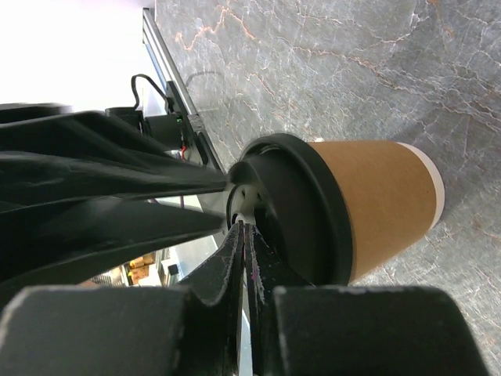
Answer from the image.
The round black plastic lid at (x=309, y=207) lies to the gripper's right.
